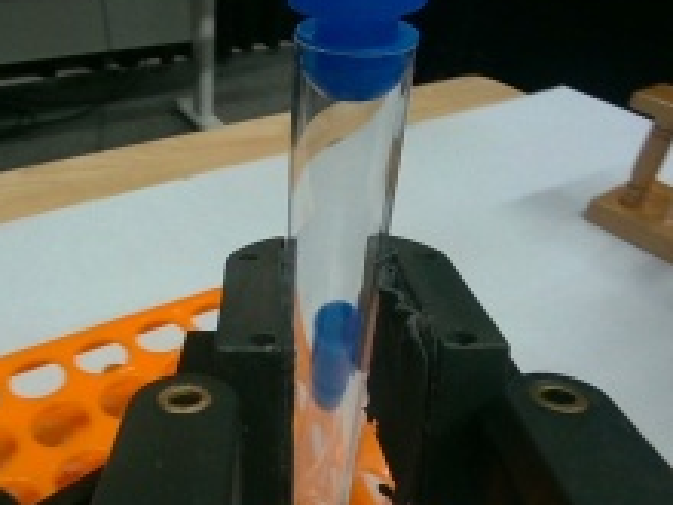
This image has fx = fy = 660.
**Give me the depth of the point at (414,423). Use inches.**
about 3.1 inches

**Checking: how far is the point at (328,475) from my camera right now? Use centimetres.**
about 9.8 centimetres

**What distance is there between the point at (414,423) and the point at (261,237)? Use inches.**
about 12.2 inches

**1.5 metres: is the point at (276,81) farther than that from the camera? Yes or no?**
yes

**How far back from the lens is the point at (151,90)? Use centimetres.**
about 205.5 centimetres

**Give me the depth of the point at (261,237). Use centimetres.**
about 38.3 centimetres

